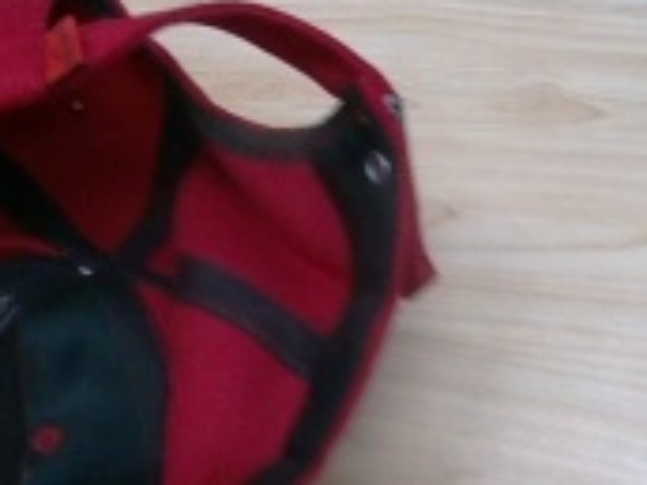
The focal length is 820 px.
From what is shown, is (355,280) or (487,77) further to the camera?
(487,77)

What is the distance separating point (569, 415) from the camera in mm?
219

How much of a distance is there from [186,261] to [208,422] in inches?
2.25

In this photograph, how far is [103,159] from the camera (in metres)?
0.258

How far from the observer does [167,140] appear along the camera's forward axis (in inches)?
10.05

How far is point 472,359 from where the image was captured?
9.21 inches

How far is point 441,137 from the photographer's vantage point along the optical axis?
0.306m

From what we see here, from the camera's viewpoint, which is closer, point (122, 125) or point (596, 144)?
point (122, 125)

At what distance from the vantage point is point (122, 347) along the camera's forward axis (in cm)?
22.9

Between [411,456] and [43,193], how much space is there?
141 millimetres

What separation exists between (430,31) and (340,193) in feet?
0.520

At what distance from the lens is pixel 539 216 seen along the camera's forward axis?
10.78 inches

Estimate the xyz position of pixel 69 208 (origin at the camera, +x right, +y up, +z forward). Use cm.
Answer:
(-8.1, 1.1, 25.8)

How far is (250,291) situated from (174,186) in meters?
0.046

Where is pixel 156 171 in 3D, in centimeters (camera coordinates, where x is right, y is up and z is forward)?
(-5.3, 2.2, 25.7)

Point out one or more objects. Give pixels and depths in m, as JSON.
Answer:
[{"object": "red cap", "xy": [235, 231], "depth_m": 0.243}]

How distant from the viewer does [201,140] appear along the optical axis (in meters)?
0.251

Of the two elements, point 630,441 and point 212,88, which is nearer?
point 630,441
